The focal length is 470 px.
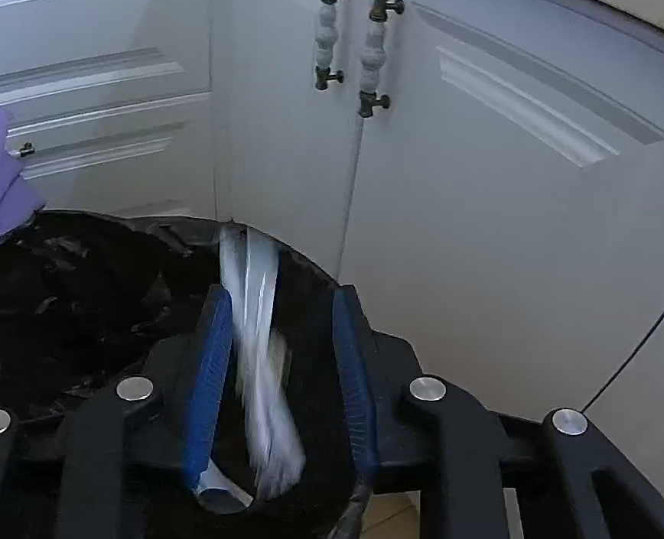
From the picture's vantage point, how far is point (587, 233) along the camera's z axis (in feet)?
0.918

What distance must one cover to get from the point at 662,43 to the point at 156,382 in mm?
269

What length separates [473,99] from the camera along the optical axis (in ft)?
1.083

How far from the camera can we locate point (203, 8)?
0.659 meters

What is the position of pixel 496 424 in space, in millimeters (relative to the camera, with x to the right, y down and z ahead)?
(28, 27, 74)

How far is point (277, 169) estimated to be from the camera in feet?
2.290

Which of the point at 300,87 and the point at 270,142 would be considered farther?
the point at 270,142

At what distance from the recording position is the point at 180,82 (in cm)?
73.3

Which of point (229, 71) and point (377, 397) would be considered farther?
point (229, 71)

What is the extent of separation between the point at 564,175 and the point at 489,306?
0.141 m

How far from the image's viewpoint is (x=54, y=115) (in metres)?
0.655

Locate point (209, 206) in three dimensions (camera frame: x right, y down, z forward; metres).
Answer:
(-0.254, -0.128, 0.957)

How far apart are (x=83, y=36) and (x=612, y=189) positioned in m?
0.722

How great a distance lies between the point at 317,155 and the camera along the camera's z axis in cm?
57.0

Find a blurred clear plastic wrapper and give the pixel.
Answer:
[259,364]

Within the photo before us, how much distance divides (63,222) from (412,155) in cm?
30.0

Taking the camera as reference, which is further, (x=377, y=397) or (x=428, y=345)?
(x=428, y=345)

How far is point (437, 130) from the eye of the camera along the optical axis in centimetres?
37.6

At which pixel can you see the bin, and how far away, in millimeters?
(68, 287), 300 millimeters
